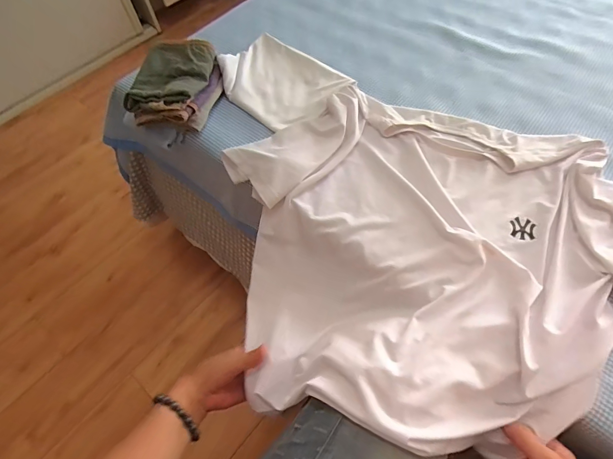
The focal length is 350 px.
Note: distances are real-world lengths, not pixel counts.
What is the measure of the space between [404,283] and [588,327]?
0.663 feet

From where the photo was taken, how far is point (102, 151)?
1079 millimetres

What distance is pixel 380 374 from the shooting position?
0.381 m

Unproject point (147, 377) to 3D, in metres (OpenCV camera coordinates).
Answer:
(-0.402, 0.375, 0.895)

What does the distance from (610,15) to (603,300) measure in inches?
24.25

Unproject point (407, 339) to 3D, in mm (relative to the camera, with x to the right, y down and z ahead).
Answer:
(117, 128, 409)

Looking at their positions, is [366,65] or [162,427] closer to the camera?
[162,427]

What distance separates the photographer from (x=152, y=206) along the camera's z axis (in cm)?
87.1

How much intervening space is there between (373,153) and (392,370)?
318 mm

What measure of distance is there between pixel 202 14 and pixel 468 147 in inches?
57.57

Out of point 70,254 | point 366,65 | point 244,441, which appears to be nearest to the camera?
point 366,65

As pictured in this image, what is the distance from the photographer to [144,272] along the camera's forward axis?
1.023 m

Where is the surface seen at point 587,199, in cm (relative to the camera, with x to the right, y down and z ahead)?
(37.9, -4.0, 47.7)

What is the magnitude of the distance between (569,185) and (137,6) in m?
1.484

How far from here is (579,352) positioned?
38.4 cm

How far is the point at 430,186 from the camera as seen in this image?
502 mm

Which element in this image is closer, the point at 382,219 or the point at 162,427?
the point at 162,427

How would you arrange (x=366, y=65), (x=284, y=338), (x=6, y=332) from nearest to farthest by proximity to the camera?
1. (x=284, y=338)
2. (x=366, y=65)
3. (x=6, y=332)

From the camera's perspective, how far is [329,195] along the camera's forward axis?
51.5 centimetres

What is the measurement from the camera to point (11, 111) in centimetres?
104.7

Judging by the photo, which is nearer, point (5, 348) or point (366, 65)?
point (366, 65)

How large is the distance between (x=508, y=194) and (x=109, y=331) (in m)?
0.972

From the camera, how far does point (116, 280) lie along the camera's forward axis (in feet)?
3.273
